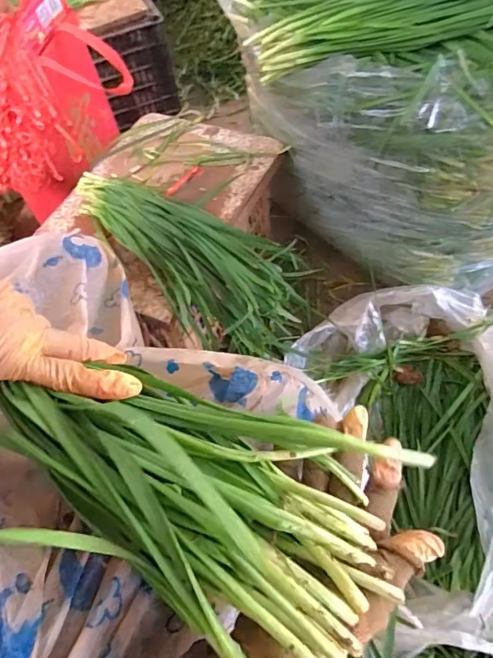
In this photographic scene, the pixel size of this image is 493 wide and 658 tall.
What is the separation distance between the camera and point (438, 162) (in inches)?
22.40

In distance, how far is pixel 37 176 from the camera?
77.0 centimetres

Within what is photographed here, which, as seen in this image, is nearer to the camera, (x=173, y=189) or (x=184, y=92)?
(x=173, y=189)

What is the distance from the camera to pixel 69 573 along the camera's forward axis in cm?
27.9

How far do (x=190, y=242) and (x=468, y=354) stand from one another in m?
0.539

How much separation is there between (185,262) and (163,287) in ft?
0.159

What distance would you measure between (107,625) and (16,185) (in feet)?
2.422

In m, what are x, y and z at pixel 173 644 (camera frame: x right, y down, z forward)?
(-0.047, 0.203, 0.285)

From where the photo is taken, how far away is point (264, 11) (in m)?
0.610

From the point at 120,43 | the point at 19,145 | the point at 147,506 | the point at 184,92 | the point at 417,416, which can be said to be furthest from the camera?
the point at 184,92

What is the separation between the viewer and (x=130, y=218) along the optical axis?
684 millimetres

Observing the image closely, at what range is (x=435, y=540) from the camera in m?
0.303

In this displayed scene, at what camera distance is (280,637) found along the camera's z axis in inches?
8.57

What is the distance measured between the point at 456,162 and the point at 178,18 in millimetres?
1392

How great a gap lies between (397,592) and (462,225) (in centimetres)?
55.7

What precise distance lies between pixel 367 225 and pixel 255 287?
274 mm

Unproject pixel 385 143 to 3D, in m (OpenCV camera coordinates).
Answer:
(0.184, -0.245, 0.586)

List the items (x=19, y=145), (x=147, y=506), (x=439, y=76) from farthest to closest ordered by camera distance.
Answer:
(x=19, y=145)
(x=439, y=76)
(x=147, y=506)

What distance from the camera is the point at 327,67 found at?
56.6 cm

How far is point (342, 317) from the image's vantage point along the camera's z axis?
2.571 feet

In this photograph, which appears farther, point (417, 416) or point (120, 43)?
point (120, 43)

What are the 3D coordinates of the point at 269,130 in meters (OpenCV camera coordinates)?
(0.041, -0.350, 0.781)

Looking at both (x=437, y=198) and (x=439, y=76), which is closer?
(x=439, y=76)
